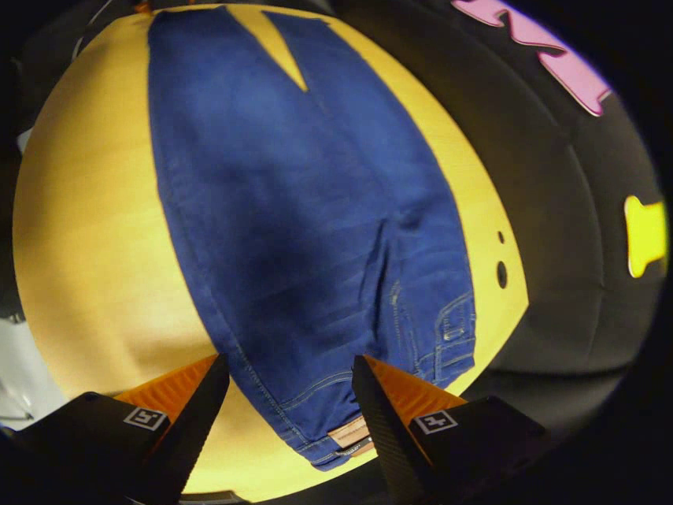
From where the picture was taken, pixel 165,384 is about eight centimetres away.
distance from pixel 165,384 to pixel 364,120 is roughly thirty-five centimetres
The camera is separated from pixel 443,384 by twenty-five centimetres.
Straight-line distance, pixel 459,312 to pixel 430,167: twenty-one centimetres.
